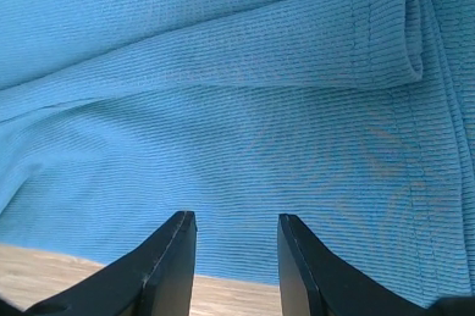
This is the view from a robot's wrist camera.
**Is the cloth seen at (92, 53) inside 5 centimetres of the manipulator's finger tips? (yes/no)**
No

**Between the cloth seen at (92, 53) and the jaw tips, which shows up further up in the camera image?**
The cloth seen at (92, 53)

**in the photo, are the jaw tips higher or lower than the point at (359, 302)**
Higher

